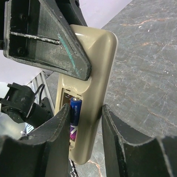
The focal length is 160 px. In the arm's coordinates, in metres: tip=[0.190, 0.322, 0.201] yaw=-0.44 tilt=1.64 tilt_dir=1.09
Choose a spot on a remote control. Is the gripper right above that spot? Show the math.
Remote control: pixel (100, 55)
Where the gripper would land: (86, 106)
Gap right in the image ≈ 0.036 m
Gap up in the image ≈ 0.011 m
Image right, in the arm's axes = (cos(yaw), sin(yaw)) = (cos(-0.44), sin(-0.44)) = (0.905, -0.426)
Image up, in the arm's axes = (-sin(yaw), cos(yaw)) = (0.426, 0.905)
Move = gap right × image right + gap up × image up = 0.036 × (0.905, -0.426) + 0.011 × (0.426, 0.905) = (0.037, -0.005) m
New position = tip + move = (0.190, 0.322) + (0.037, -0.005) = (0.227, 0.317) m
Length of the move = √(0.037² + (-0.005)²) = 0.037 m
Lined up (within 0.02 m)? 0.037 ≥ 0.02, so no
